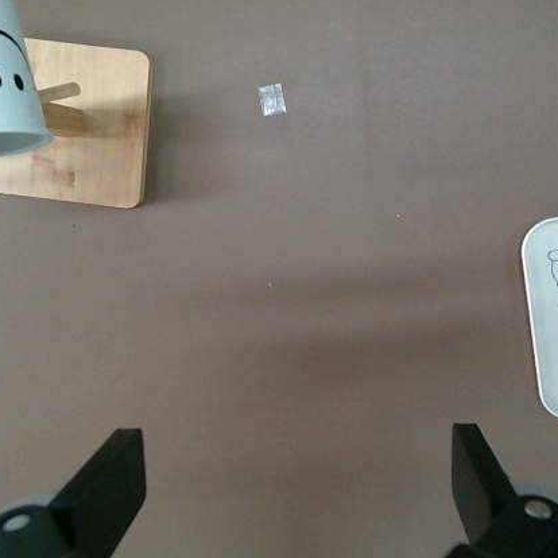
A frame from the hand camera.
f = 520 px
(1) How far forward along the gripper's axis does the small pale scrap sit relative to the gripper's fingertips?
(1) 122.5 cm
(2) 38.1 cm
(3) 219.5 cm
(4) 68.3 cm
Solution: (2) 38.1 cm
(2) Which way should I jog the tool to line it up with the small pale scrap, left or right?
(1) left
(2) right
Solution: (1) left
